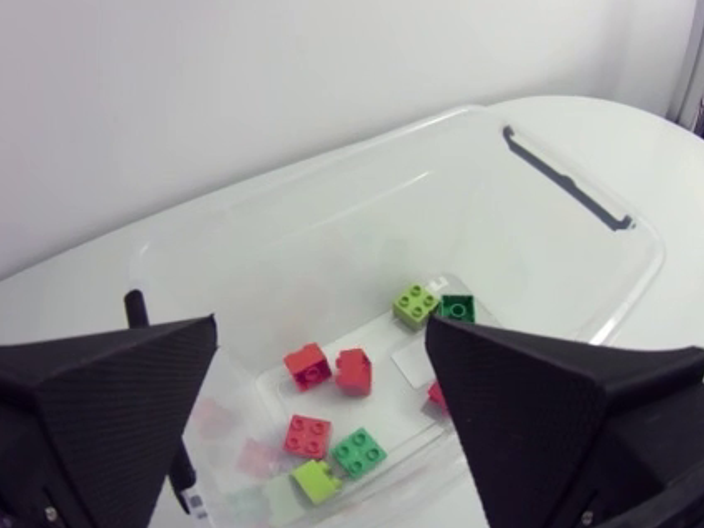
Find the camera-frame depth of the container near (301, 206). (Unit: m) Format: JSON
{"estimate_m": 0.237}

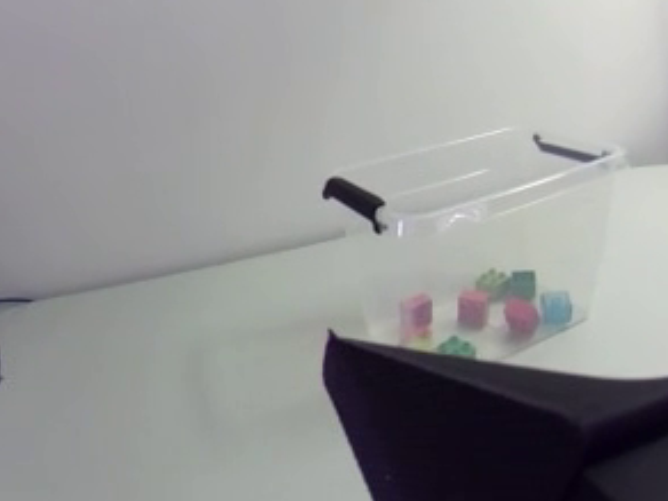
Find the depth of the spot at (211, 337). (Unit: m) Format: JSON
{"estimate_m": 0.601}

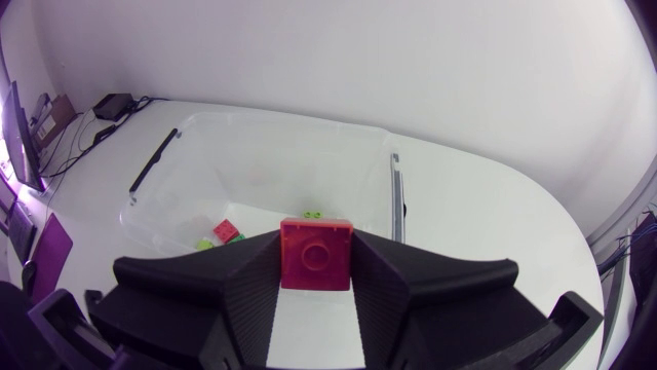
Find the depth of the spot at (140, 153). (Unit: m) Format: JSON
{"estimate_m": 0.499}

